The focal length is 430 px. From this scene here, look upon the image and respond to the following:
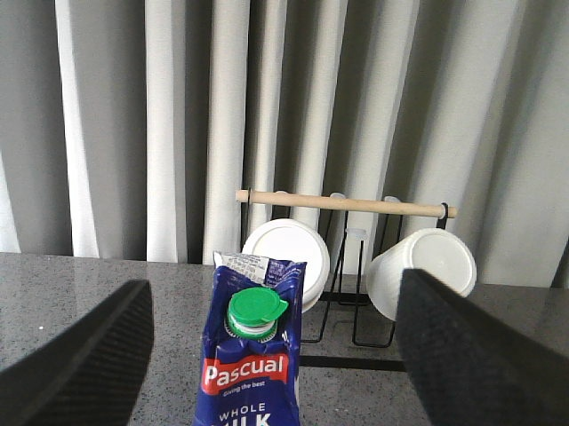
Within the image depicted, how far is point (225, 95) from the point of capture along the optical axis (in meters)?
0.55

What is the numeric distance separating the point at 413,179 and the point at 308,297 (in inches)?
12.64

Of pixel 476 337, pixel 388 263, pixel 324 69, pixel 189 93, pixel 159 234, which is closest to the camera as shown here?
pixel 476 337

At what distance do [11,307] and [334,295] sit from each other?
0.41 metres

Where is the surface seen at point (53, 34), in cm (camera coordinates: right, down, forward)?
(-30.4, -21.0, 57.8)

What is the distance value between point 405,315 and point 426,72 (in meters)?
0.55

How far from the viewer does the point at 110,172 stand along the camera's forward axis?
0.61 metres

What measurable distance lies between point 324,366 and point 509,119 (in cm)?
43.7

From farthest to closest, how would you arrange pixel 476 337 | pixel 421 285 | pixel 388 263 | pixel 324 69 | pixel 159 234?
pixel 159 234, pixel 324 69, pixel 388 263, pixel 421 285, pixel 476 337

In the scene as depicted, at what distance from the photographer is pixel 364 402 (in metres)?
0.44

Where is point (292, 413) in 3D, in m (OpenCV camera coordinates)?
(0.005, 0.129, 0.257)

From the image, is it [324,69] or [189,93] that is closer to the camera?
[324,69]

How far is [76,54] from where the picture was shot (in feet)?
1.77

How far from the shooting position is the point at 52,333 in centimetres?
49.8

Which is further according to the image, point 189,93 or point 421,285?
point 189,93

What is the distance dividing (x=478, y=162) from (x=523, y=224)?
0.13m

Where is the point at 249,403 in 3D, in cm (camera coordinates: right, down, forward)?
(-2.1, 12.1, 25.3)

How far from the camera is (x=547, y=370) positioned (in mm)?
68

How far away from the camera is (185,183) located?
24.76 inches

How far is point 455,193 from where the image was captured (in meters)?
0.62

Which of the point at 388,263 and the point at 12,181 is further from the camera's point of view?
the point at 12,181

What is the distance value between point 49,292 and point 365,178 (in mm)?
445

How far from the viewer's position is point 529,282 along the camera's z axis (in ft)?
2.28
